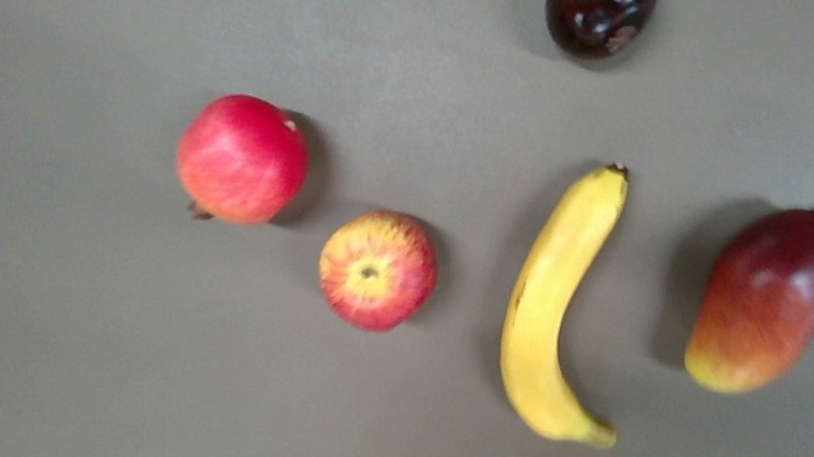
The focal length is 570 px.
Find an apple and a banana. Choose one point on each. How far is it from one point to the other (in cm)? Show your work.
Apple: pixel (378, 268), depth ~ 33.9 cm
Banana: pixel (559, 310), depth ~ 35.8 cm
Difference in the image plane ~ 11.4 cm
Depth difference = 35.8 - 33.9 = 1.9 cm
Distance = sqrt(difference in the image plane**2 + depth difference**2) = sqrt(11.4**2 + 1.9**2) = 11.6 cm
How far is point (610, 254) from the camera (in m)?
0.383
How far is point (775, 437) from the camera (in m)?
0.394
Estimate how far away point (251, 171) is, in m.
0.333
